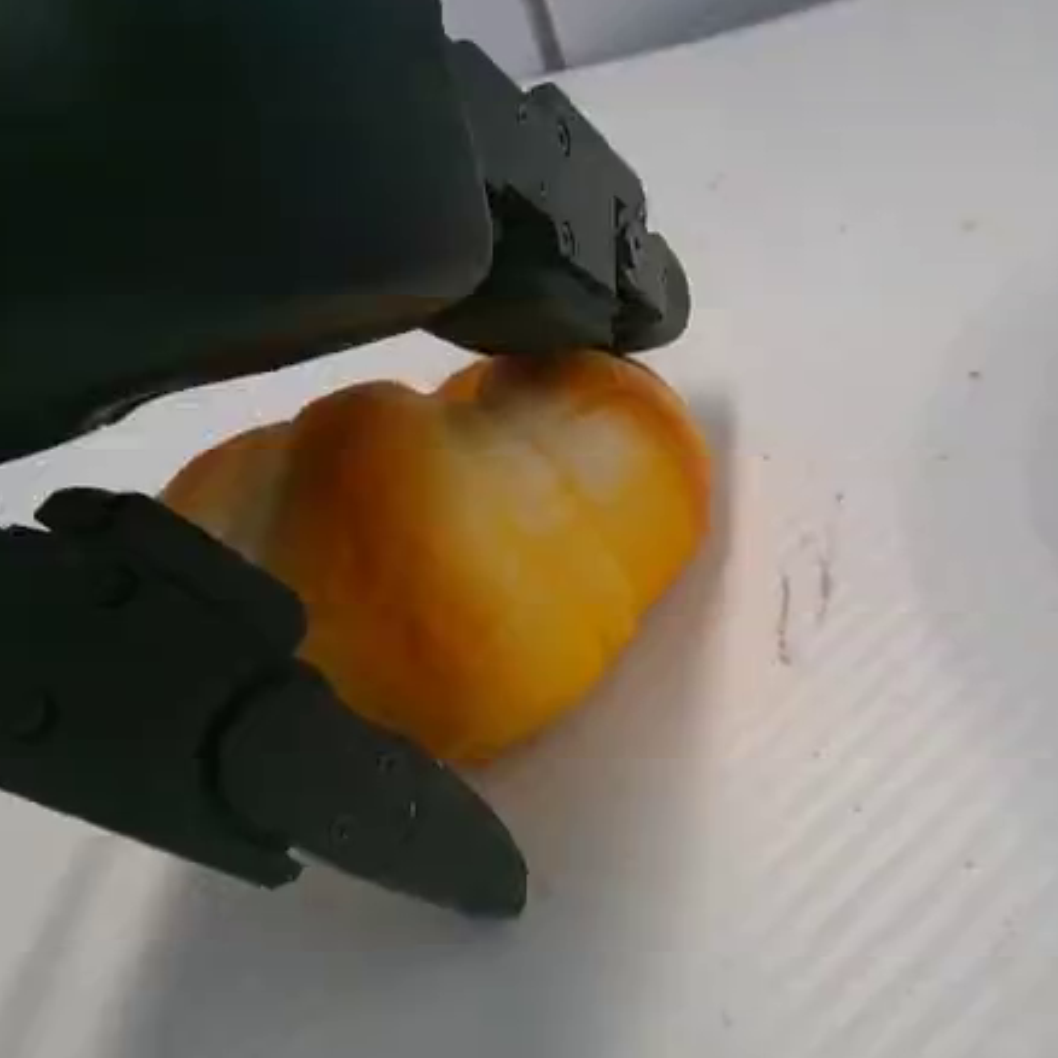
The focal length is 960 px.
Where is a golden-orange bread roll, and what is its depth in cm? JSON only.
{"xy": [474, 537], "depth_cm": 13.6}
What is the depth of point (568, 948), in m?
0.136
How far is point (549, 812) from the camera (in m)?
0.154
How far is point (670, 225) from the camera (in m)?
0.294
